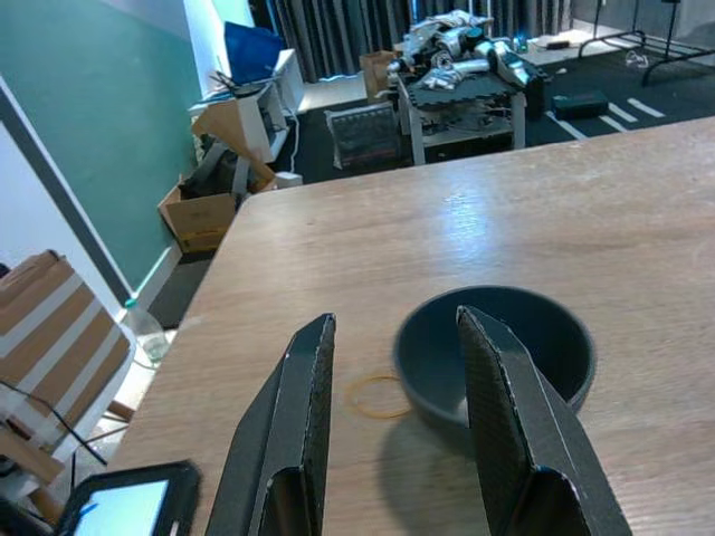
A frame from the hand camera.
Which sits closer to the camera, point (x=139, y=513) or point (x=559, y=493), in this frame?
Point (x=559, y=493)
Based on this photo, what's the distance between point (x=668, y=192) and point (x=553, y=419)? [mm] No need to be exact. Spell it out.
Four hundred forty-eight millimetres
What distance is point (x=553, y=419) from the camera at? [mm] No need to be exact. Spell it out.
Seventy-one millimetres
Point (x=621, y=450) vs point (x=506, y=457), which is nearer the lens?
Point (x=506, y=457)
How far is point (x=668, y=192) from me, looking through this camera? [mm] No need to be exact. Spell it out.
Four hundred twenty-four millimetres
Length of the straight line joining point (x=559, y=493) and point (x=139, y=513)? [mm] No need to be exact. Spell it out.
Two hundred forty-four millimetres
